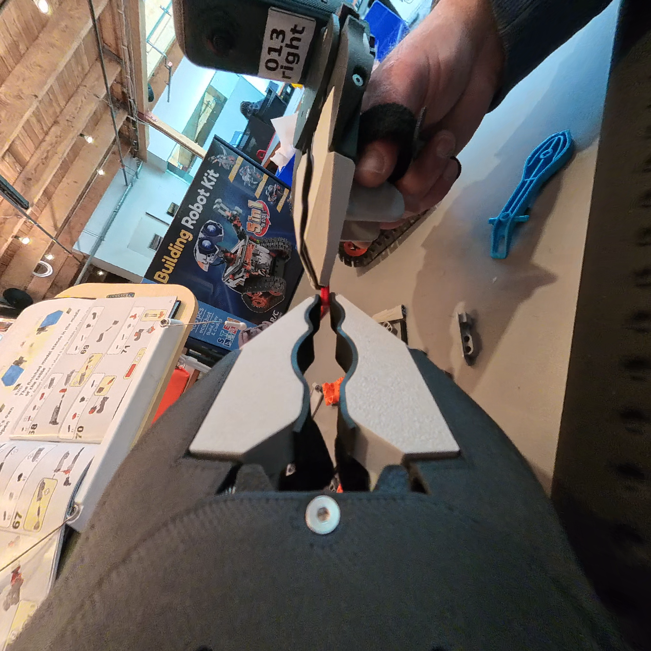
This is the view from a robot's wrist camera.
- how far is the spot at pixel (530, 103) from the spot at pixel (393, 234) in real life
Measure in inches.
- My estimate is 6.1 inches.
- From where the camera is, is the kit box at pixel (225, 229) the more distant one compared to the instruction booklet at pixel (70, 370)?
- yes
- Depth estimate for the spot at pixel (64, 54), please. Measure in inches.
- Maybe 133.8 inches.
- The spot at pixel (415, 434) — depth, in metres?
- Estimated at 0.067 metres.
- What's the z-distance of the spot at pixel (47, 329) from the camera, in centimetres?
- I'd estimate 36.2 centimetres.
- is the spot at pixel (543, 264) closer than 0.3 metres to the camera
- yes
